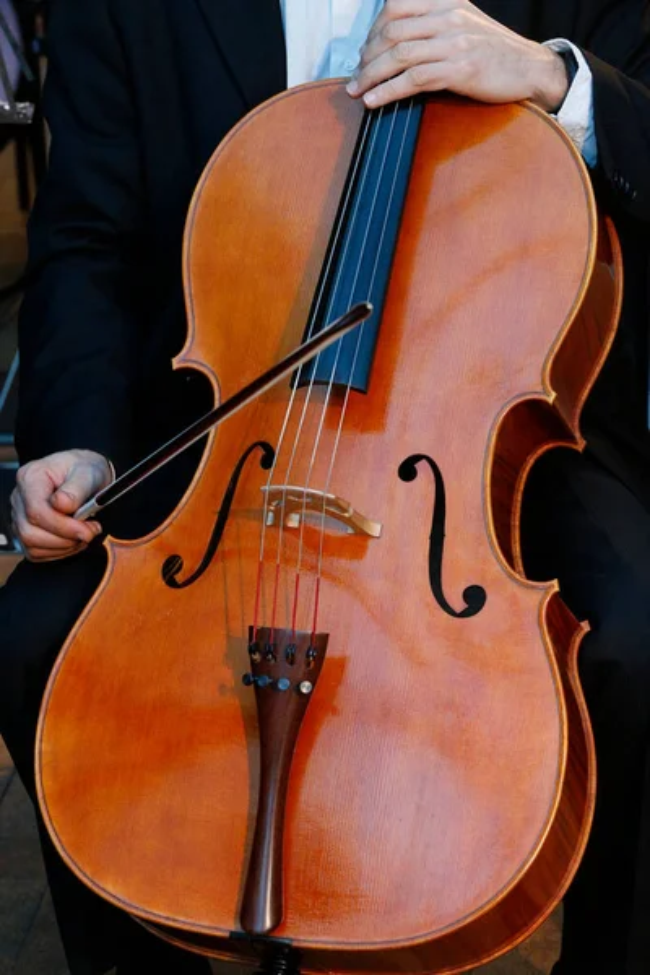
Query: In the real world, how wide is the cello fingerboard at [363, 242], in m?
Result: Roughly 0.057 m
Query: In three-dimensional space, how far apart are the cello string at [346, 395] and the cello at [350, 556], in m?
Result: Roughly 0.151 m
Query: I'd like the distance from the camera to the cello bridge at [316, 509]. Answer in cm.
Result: Roughly 153.3 cm
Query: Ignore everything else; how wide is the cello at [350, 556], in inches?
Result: Roughly 15.1 in
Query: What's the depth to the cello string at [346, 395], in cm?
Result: Roughly 158.7 cm
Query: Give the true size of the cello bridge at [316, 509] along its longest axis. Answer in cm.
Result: Roughly 9.4 cm
